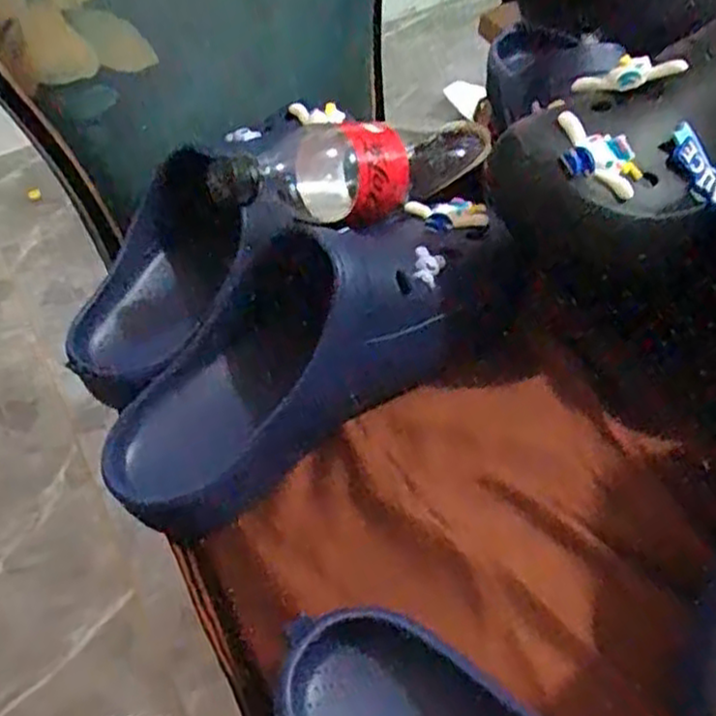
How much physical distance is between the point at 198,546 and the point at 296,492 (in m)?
0.06

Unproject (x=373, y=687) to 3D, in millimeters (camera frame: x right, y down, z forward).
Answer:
(8, 155, 348)

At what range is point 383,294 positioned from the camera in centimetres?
43.6

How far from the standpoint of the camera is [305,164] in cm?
50.1

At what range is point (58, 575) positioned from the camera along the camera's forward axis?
1.08 m

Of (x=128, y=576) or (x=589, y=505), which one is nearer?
(x=589, y=505)

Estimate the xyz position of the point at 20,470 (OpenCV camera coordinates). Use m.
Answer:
(-0.553, 0.185, 1.213)

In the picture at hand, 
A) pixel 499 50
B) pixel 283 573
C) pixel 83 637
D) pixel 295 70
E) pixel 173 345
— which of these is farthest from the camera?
pixel 83 637

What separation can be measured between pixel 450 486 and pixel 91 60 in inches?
15.80

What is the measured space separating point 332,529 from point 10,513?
0.90 m

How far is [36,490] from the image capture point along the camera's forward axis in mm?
1178

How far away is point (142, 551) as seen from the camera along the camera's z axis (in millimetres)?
1083

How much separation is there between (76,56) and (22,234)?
3.788 ft

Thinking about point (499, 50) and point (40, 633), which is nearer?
point (499, 50)

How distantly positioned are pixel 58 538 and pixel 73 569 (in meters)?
0.05

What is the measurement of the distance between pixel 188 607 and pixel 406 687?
30.09 inches

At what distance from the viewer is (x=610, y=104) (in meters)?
0.44

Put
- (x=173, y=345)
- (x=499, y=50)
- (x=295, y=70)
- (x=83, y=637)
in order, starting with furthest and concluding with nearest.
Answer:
(x=83, y=637) → (x=295, y=70) → (x=499, y=50) → (x=173, y=345)

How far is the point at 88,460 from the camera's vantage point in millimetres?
1182

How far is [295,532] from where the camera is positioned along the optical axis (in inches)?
17.11

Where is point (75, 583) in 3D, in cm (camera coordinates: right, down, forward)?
(-40.9, 32.7, 107.1)

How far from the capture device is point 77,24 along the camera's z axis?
1.715ft
